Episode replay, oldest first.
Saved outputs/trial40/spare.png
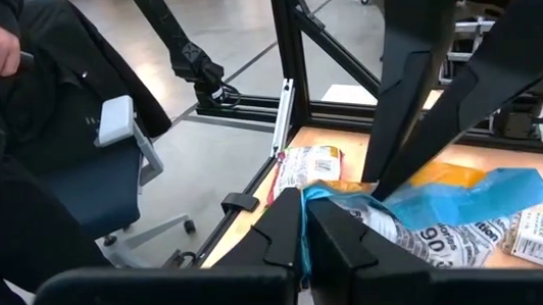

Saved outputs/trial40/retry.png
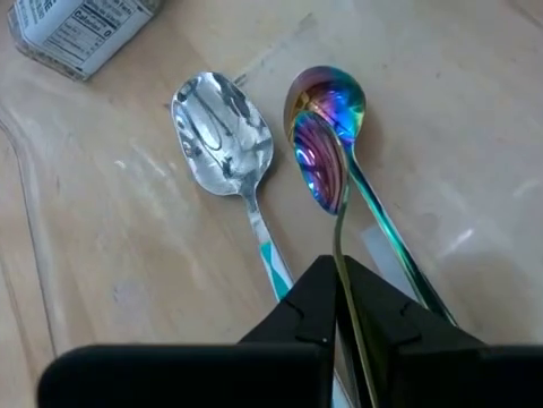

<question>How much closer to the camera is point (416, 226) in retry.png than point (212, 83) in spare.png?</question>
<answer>618 mm</answer>
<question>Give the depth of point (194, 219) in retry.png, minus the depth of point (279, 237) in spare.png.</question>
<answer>114 mm</answer>
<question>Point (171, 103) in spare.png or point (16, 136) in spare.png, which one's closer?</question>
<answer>point (16, 136) in spare.png</answer>
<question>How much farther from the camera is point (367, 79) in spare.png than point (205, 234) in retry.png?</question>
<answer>379 mm</answer>
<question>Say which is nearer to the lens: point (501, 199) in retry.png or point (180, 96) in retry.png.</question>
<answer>point (501, 199) in retry.png</answer>
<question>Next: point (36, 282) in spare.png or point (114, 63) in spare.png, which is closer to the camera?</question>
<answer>point (36, 282) in spare.png</answer>
